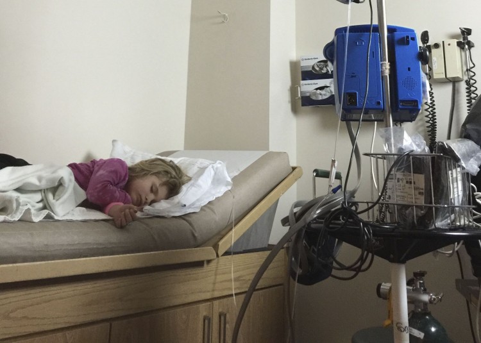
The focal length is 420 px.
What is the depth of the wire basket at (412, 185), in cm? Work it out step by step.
Edges: (364, 212), (472, 211)
Actual size ≈ 21.9 cm
Size in the image = √((472 - 364)² + (212 - 211)²) = 108 px
Depth = focal length · actual size / size in the image = 420 · 21.9 / 108 = 85.2 cm
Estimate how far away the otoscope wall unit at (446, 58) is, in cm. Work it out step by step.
Edges: (446, 39), (446, 81)
Actual size ≈ 16.6 cm
Size in the image = 81 - 39 = 42 px
Depth = focal length · actual size / size in the image = 420 · 16.6 / 42 = 166.0 cm
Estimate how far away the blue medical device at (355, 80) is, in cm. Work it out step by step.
Edges: (323, 56), (419, 56)
Actual size ≈ 25.5 cm
Size in the image = 419 - 323 = 96 px
Depth = focal length · actual size / size in the image = 420 · 25.5 / 96 = 111.6 cm
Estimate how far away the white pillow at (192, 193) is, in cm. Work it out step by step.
Edges: (110, 157), (232, 182)
Actual size ≈ 37.3 cm
Size in the image = √((232 - 110)² + (182 - 157)²) = 125 px
Depth = focal length · actual size / size in the image = 420 · 37.3 / 125 = 125.3 cm
